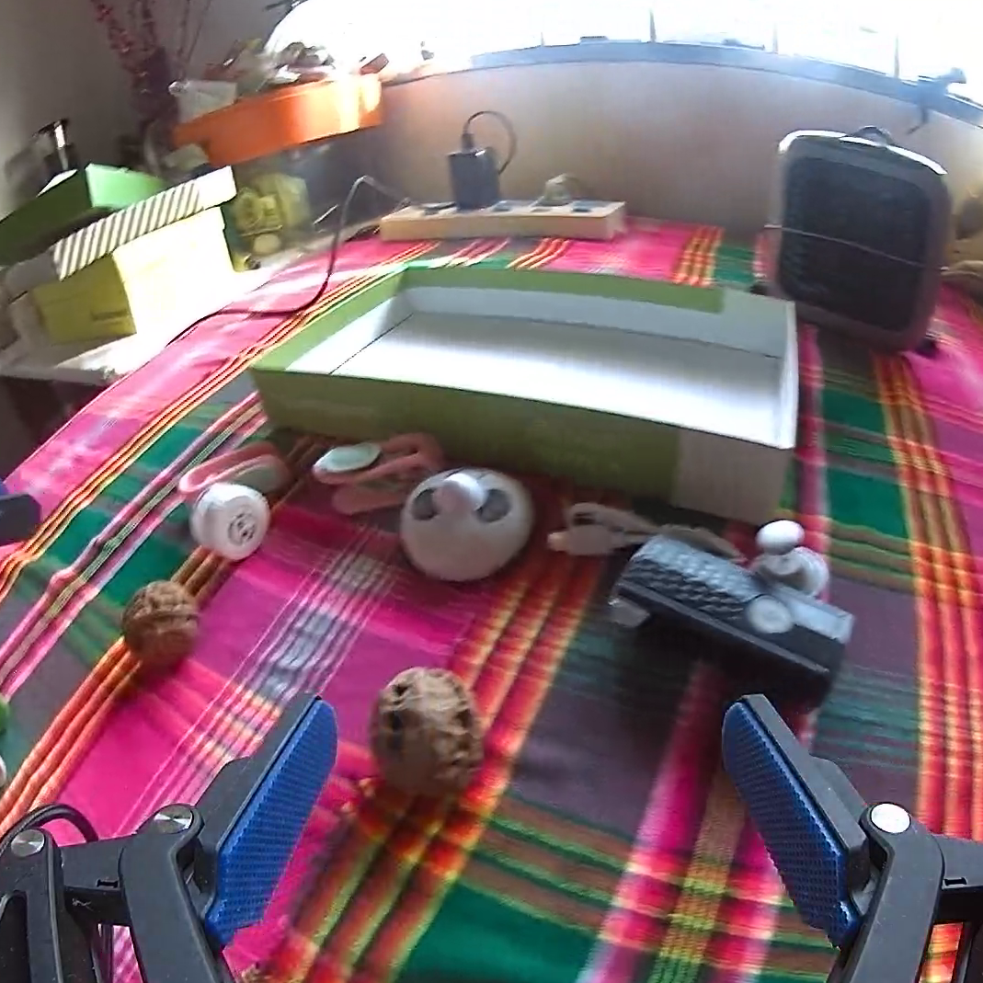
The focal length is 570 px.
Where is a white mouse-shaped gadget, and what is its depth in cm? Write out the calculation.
Position in the image: (464, 521)
Endpoints: (401, 525), (532, 525)
Size in the image = 532 − 401 = 131 px
Physical size ≈ 4.5 cm
Distance from the camera = focal length × physical size / size in the image = 570 × 4.5 / 131 = 19.6 cm
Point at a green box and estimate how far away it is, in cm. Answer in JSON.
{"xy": [598, 381], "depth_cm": 27.1}
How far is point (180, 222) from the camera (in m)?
0.444
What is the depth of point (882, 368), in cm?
28.1
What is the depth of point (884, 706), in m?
0.140
